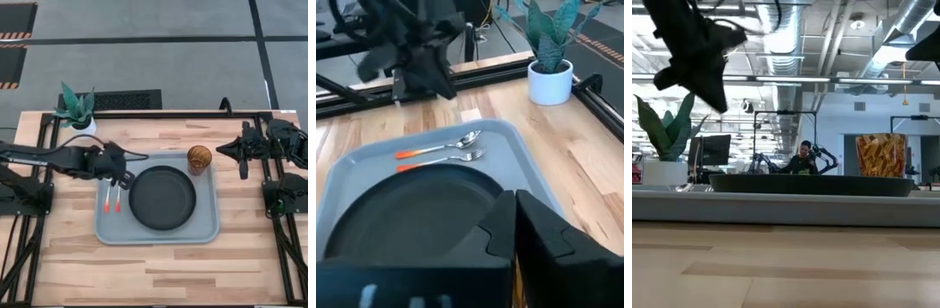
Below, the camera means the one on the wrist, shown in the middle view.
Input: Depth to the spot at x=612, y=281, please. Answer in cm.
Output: 3.7 centimeters.
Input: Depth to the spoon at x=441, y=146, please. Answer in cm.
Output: 55.4 centimeters.
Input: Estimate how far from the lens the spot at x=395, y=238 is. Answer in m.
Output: 0.391 meters.
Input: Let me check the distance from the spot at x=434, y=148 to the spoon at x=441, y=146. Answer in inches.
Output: 0.5 inches.
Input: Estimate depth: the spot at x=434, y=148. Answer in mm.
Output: 552 millimeters.
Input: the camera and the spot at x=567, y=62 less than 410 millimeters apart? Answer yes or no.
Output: No.
